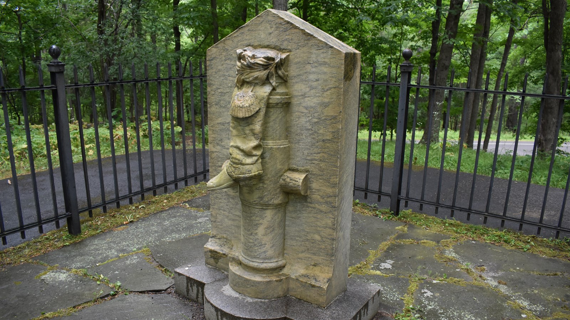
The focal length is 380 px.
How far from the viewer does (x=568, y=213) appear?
16.6 ft

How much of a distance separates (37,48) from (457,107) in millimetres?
14249

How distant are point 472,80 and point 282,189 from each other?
11.7 metres

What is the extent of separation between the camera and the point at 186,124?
18031mm

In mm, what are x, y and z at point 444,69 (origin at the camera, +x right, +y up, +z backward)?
(3980, 2263, -9555)

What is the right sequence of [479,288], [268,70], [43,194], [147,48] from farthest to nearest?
[147,48] > [43,194] > [479,288] > [268,70]

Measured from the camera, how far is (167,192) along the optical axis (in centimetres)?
564

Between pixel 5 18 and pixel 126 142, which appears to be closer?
pixel 126 142

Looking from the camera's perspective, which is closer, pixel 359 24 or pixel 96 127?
pixel 96 127

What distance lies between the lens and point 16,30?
11953 mm

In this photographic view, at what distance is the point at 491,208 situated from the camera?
5.18 metres

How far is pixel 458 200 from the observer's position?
557 centimetres

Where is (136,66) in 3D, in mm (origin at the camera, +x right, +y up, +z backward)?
(-3922, 2487, -10141)

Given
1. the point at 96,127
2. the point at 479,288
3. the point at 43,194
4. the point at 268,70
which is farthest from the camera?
the point at 43,194

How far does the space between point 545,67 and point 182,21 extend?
32.2ft

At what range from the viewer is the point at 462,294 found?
3152mm

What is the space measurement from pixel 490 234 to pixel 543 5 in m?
7.79

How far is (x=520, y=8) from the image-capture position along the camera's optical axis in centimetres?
825

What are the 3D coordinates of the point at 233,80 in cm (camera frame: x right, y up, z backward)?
(-35, 55, -264)

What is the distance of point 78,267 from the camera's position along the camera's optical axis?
3.49 metres

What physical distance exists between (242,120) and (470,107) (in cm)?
1345

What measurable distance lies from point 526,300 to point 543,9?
8.92 metres

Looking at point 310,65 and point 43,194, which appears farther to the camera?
point 43,194
